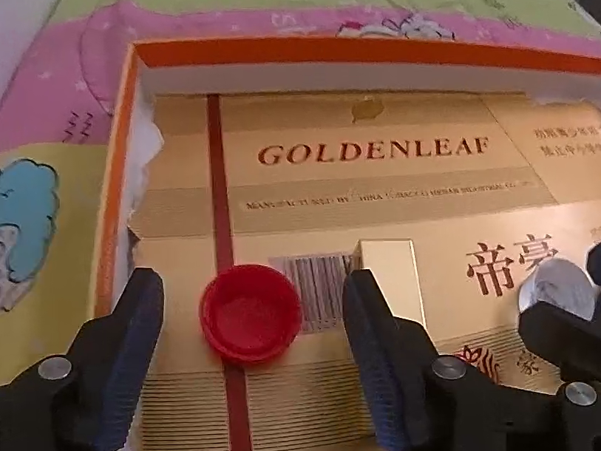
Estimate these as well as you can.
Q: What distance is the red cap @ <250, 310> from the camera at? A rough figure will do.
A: 5 in
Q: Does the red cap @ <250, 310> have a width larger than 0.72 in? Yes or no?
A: yes
